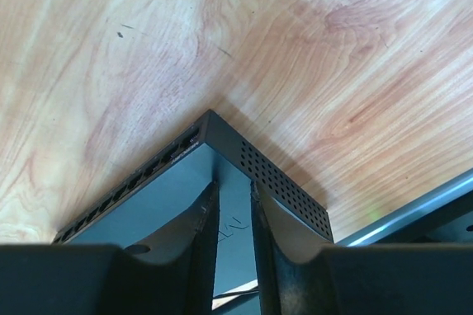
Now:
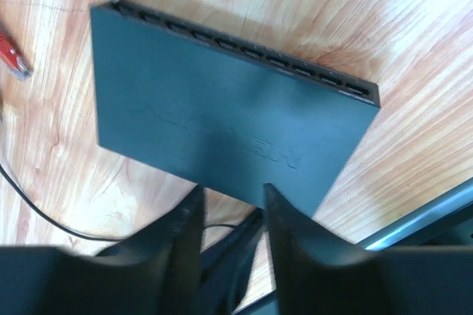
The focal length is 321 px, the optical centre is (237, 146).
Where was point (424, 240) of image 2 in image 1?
[418, 235]
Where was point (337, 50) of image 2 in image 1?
[356, 4]
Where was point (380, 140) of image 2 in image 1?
[386, 127]
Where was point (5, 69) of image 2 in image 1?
out of view
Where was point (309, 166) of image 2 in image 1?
moved
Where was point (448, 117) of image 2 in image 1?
[471, 98]
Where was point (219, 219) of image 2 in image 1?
hidden
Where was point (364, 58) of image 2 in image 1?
[389, 18]
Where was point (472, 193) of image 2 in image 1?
[471, 183]
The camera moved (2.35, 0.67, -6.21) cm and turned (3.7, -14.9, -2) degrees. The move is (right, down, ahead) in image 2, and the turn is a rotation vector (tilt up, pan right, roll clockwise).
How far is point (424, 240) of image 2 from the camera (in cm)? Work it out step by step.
In image 1: (418, 235)
Lens distortion: small
Corrected for the turn = (418, 235) rotated by (-3.7, 14.9, 2) degrees = (552, 290)
Shift in x = 552 - 424 = 128 px
Pixels from centre = 552 - 237 = 315 px
Depth = (focal length * move right - pixels from centre * move ahead) / shift = (321 * 2.35 - 315 * (-6.21)) / 128 = (754.35 - (-1956.15)) / 128 = 2710.5 / 128 = 21.2 cm
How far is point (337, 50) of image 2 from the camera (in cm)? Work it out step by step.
In image 1: (356, 4)
Lens distortion: small
Corrected for the turn = (356, 4) rotated by (-3.7, 14.9, 2) degrees = (464, 16)
Shift in x = 464 - 337 = 127 px
Pixels from centre = 464 - 237 = 227 px
Depth = (focal length * move right - pixels from centre * move ahead) / shift = (321 * 2.35 - 227 * (-6.21)) / 127 = (754.35 - (-1409.67)) / 127 = 2164.02 / 127 = 17.0 cm
